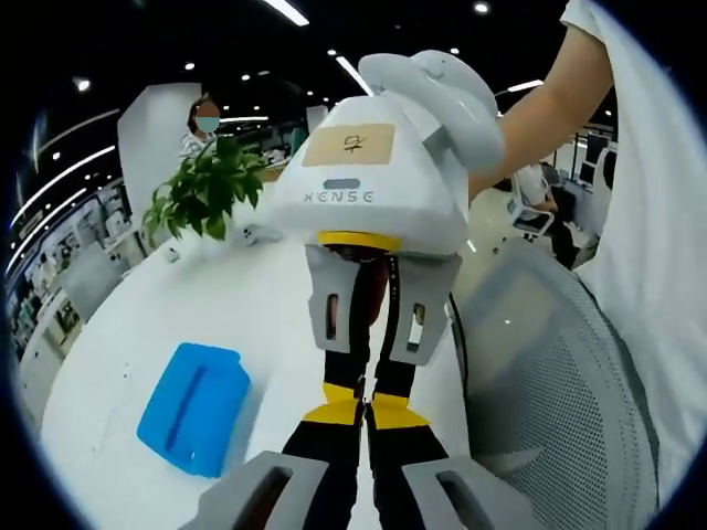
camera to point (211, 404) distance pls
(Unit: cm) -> 24 centimeters
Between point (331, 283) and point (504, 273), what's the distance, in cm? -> 25 centimeters
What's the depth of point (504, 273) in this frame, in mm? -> 274 millimeters
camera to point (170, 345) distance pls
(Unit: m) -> 0.32 meters
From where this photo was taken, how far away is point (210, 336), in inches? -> 13 inches
